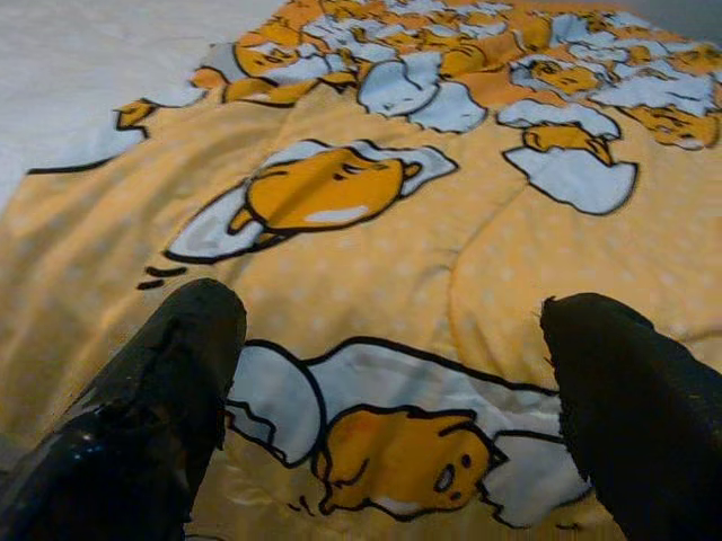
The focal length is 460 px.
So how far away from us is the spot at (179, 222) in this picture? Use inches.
approximately 13.8 in

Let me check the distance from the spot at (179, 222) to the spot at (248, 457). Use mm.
approximately 188 mm

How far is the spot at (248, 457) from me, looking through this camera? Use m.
approximately 0.350 m

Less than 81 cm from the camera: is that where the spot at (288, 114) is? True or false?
true

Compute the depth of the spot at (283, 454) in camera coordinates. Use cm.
approximately 34.0 cm

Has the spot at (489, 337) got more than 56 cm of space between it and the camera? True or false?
false

